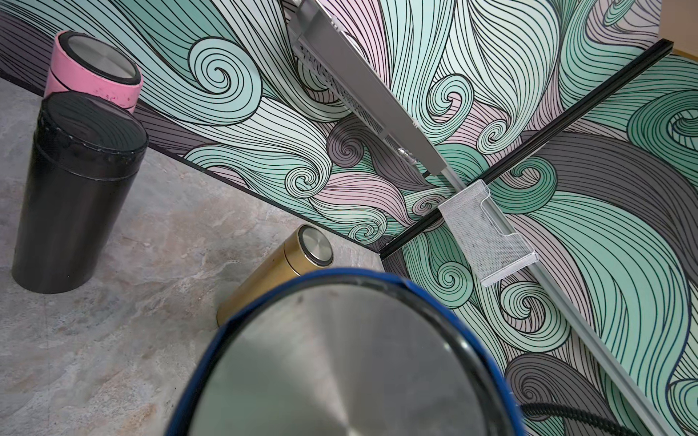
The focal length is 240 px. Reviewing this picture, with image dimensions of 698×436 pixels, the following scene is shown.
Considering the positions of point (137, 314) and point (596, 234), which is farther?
point (596, 234)

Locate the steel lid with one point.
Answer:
[340,362]

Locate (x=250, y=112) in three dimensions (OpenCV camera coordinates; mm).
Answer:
(-208, -228, 542)

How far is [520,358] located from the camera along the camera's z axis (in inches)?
25.34

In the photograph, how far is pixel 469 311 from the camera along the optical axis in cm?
75.7

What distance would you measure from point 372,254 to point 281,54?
666mm

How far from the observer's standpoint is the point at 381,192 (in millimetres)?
814

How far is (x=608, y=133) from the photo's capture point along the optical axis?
25.75 inches

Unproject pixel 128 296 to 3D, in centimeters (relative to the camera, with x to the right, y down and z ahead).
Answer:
(-29.8, 9.5, 33.6)

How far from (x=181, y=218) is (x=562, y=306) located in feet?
2.883

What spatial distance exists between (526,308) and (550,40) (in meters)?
0.626

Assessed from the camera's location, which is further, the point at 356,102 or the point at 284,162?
the point at 284,162

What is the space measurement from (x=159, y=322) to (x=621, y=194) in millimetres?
1000

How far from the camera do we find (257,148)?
1.976 ft

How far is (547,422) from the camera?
0.578 meters

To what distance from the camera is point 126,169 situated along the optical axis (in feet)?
0.708

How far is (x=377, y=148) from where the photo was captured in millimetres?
688

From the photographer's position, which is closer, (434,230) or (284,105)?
(284,105)
